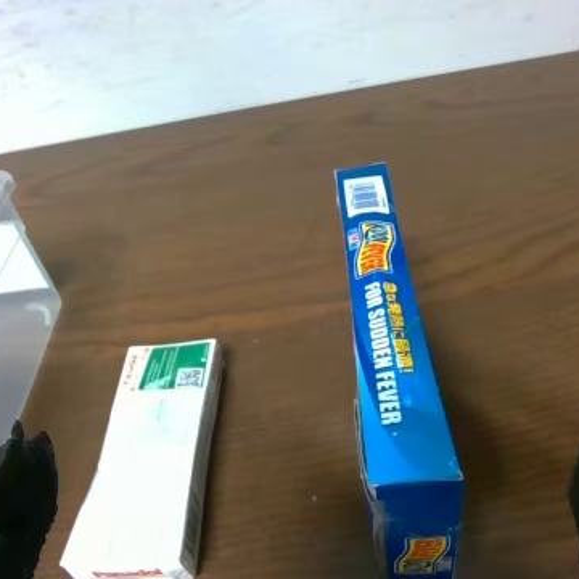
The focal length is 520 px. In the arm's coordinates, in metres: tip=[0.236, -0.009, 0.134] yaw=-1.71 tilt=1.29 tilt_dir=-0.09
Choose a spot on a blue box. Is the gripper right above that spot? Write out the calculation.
Blue box: pixel (410, 473)
Spot straight below the gripper: below the image
Offset right in the image ≈ 0.019 m
Offset up in the image ≈ 0.025 m
Image right, in the arm's axes = (cos(yaw), sin(yaw)) = (cos(-1.71), sin(-1.71)) = (-0.139, -0.990)
Image up, in the arm's axes = (-sin(yaw), cos(yaw)) = (0.990, -0.139)
Move = offset right × image right + offset up × image up = 0.019 × (-0.139, -0.990) + 0.025 × (0.990, -0.139) = (0.022, -0.022) m
Target = tip + move = (0.236, -0.009) + (0.022, -0.022) = (0.258, -0.031) m
Distance to move = √(0.022² + (-0.022)²) = 0.031 m
Lined up (within 0.02 m)? 0.031 ≥ 0.02, so no
